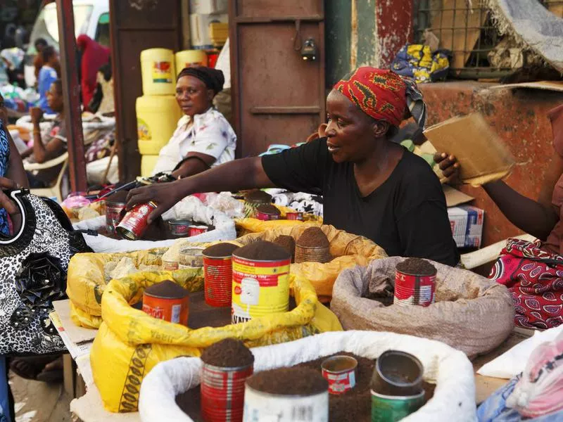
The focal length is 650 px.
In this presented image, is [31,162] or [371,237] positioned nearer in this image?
[371,237]

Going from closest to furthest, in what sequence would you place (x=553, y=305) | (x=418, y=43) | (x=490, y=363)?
(x=490, y=363) < (x=553, y=305) < (x=418, y=43)

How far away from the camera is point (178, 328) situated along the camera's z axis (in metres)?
1.39

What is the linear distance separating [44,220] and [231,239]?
71 centimetres

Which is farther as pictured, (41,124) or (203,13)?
(41,124)

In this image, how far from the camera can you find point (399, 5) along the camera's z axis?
486 centimetres

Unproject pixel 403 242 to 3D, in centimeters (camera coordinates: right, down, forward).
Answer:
(43, 11, 231)

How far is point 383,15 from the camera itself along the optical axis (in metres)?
4.86

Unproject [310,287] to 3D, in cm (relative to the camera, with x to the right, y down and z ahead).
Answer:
(7, 20, 167)

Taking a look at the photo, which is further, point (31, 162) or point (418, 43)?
point (31, 162)

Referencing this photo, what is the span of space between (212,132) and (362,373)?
3.52m

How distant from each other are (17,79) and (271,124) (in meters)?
9.72

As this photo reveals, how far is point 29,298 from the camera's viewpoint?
7.25 feet

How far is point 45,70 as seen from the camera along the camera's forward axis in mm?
10117

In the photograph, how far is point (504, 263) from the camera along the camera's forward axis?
238 centimetres

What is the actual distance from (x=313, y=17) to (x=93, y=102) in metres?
5.29

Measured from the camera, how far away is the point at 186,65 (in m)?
6.09

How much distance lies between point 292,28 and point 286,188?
9.62 feet

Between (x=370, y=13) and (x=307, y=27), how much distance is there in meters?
0.62

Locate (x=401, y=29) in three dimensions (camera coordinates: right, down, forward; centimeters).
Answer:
(91, -137, 492)

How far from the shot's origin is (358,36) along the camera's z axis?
5.02 meters

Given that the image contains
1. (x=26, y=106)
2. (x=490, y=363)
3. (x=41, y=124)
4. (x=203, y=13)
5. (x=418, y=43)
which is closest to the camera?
(x=490, y=363)

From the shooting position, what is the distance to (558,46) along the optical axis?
10.8 ft
